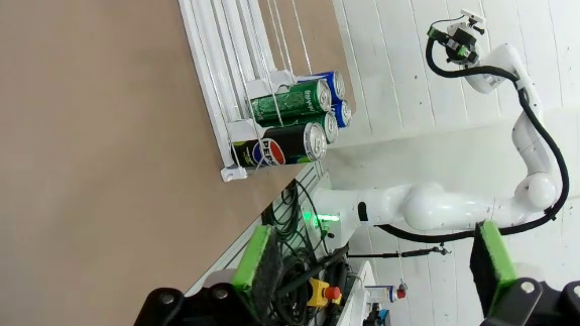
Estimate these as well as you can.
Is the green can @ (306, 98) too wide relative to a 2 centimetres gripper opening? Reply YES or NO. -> YES.
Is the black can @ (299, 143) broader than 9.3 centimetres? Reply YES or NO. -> NO.
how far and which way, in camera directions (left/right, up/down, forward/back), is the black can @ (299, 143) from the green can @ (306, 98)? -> Left: 0.7 centimetres, down: 6.3 centimetres, back: 5.8 centimetres.
